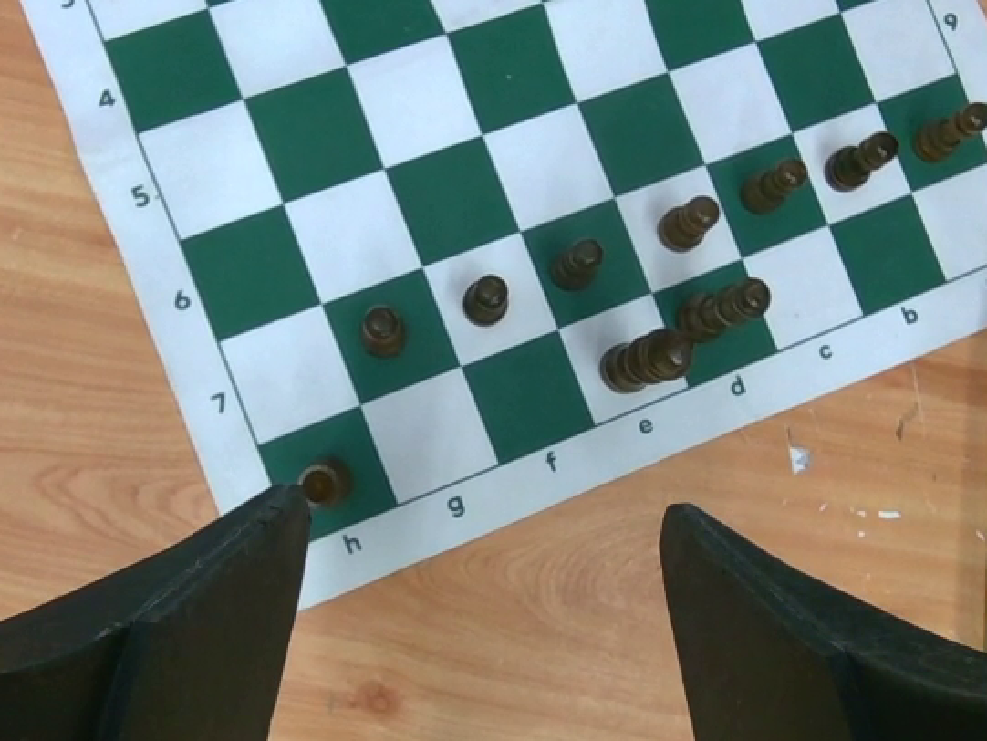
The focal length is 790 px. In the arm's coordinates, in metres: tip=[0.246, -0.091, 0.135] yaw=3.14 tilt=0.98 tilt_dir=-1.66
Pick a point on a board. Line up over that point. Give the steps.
Board: at (365, 134)
Going straight down, the gripper lands at: (438, 505)
Gap right in the picture ≈ -0.029 m
Gap up in the picture ≈ 0.128 m
Picture right, in the arm's axes = (cos(yaw), sin(yaw)) = (cos(3.14), sin(3.14)) = (-1.000, 0.002)
Picture up, in the arm's axes = (-sin(yaw), cos(yaw)) = (-0.002, -1.000)
Move = gap right × picture right + gap up × picture up = -0.029 × (-1.000, 0.002) + 0.128 × (-0.002, -1.000) = (0.029, -0.128) m
New position = tip + move = (0.246, -0.091) + (0.029, -0.128) = (0.275, -0.219) m
Distance to move = √(0.029² + (-0.128)²) = 0.131 m
Already lined up (within 0.02 m)? 0.131 ≥ 0.02, so no
